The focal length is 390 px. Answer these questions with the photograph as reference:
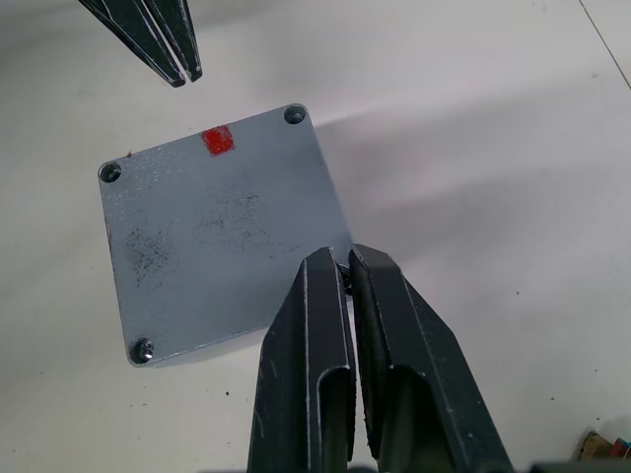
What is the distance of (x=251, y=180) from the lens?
0.12 m

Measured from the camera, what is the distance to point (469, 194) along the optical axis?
0.17m

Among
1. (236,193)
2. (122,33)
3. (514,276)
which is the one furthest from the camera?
(514,276)

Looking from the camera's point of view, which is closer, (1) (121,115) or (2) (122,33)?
(2) (122,33)

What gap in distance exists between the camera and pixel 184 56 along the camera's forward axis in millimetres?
92

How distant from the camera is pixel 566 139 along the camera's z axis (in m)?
0.18

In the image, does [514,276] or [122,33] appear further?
[514,276]

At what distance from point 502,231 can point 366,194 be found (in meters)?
0.06

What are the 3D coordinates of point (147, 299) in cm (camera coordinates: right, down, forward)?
(-4.8, 1.9, 11.1)

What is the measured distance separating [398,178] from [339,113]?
0.04 metres

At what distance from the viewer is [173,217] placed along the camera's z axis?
11.9 centimetres

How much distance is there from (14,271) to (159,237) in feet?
0.38

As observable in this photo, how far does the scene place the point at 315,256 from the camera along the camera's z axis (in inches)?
3.60

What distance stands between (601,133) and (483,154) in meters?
0.06

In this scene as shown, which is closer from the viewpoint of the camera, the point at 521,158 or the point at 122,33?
the point at 122,33

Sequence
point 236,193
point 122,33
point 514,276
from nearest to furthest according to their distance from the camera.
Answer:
point 122,33, point 236,193, point 514,276

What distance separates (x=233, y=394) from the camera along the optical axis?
15.7 centimetres

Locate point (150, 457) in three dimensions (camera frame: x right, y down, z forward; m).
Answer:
(-0.066, 0.090, 0.155)

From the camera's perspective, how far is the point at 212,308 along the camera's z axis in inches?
4.32

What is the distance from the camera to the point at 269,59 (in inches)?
7.87

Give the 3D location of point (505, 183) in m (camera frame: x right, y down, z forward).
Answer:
(0.085, -0.022, 0.173)

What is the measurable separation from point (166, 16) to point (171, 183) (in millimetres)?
49

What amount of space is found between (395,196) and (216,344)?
105 millimetres
